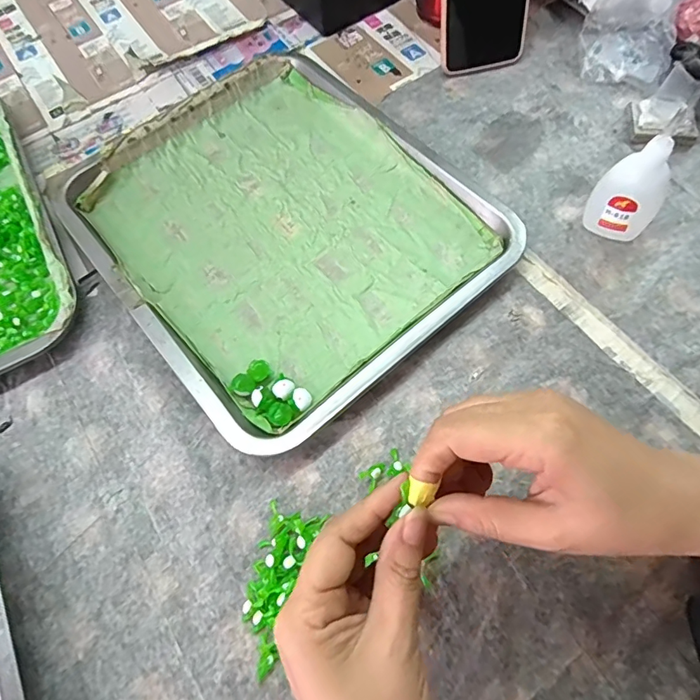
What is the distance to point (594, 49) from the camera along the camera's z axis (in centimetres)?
42.8

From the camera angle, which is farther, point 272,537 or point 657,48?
point 657,48

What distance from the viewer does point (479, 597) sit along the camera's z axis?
0.883 feet

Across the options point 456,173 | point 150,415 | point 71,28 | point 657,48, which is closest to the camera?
point 150,415

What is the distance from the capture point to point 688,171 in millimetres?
382

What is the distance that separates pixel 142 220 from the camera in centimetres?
39.3

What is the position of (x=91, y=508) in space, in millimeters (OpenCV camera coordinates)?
(-166, 102, 303)

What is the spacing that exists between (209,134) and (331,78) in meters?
0.12

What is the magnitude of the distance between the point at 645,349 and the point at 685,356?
25 millimetres

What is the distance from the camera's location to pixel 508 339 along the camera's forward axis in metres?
0.33

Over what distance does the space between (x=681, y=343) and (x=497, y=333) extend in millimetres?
124

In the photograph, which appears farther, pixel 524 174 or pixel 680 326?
pixel 524 174

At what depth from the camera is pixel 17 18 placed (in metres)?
0.51

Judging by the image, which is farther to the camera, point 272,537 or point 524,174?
point 524,174

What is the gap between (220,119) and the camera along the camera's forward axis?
0.43 m

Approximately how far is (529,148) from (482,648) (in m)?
0.37

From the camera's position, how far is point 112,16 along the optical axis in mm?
508

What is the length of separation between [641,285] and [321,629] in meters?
0.32

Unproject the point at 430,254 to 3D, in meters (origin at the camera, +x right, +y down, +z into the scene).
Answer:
(0.062, -0.073, 0.362)

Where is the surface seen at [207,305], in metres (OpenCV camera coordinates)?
(-0.108, -0.034, 0.357)

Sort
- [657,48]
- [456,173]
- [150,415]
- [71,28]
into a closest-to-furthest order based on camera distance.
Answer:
[150,415] → [456,173] → [657,48] → [71,28]

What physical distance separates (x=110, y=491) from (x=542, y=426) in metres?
0.27

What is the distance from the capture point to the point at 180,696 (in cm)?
25.8
